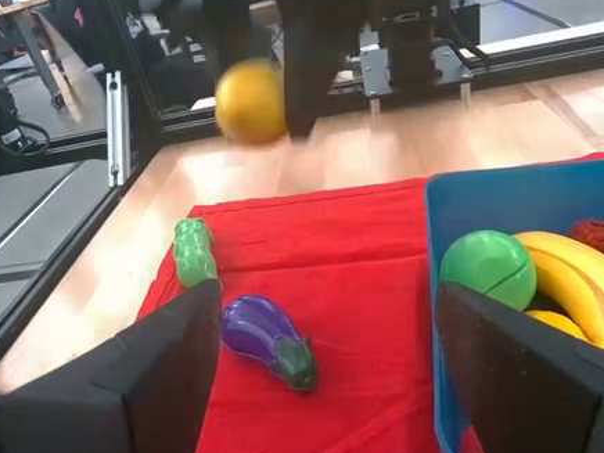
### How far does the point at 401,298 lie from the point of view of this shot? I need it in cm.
28.6 cm.

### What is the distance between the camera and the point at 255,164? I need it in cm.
50.3 cm.

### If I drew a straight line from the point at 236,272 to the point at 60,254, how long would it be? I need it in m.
0.193 m.

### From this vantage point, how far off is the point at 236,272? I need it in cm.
34.4 cm.

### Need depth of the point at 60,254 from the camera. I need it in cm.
41.6 cm.

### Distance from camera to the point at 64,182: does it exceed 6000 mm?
No.

